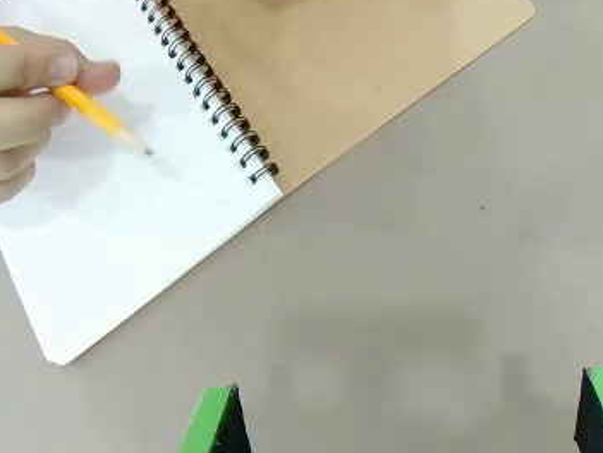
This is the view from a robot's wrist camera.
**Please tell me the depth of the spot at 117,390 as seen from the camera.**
28.5cm from the camera.

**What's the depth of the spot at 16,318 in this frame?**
Somewhere near 30.7cm.

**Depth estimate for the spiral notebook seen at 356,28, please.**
Its depth is about 26.7cm.

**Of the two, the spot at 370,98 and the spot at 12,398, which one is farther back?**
The spot at 12,398 is farther.

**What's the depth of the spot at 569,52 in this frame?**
About 23.9cm.

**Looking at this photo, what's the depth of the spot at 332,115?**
26.6cm from the camera.

